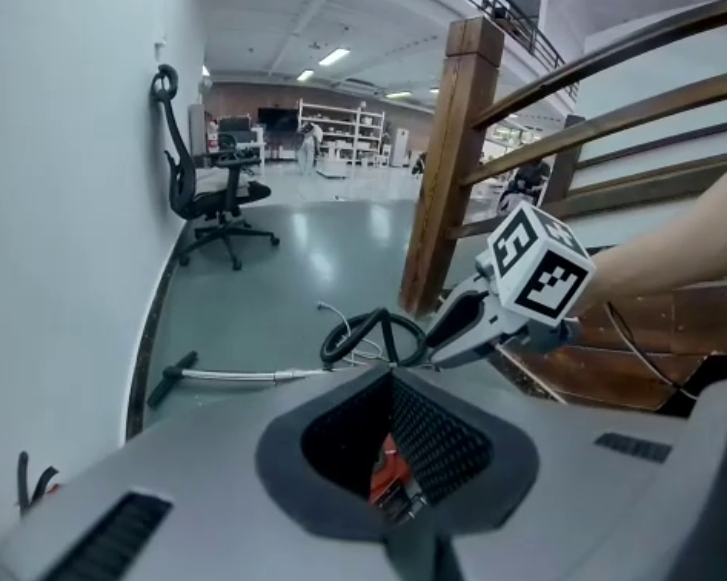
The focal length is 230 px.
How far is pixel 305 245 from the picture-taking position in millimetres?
1741

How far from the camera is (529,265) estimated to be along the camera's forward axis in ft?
0.473

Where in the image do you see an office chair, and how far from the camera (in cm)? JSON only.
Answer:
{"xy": [212, 183], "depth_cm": 110.5}

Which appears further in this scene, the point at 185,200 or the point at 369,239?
the point at 369,239

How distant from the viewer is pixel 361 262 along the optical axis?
160.6 centimetres

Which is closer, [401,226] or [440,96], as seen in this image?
[440,96]

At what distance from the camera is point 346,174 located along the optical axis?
4.983 metres

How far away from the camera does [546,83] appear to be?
0.374m

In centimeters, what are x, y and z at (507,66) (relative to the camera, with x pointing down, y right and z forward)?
(-345.2, 221.1, 219.4)

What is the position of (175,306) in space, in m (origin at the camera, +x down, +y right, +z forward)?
(0.109, -0.967, 1.054)

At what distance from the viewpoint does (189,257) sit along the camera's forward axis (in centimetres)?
142.4

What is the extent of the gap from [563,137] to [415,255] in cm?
73.3

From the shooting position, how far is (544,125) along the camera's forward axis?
3.426 m

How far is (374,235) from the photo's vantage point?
6.611ft

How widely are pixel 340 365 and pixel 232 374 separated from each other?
0.400 m

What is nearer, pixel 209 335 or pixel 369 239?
pixel 209 335

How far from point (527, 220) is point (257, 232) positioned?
1715mm

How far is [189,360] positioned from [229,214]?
4.549 feet
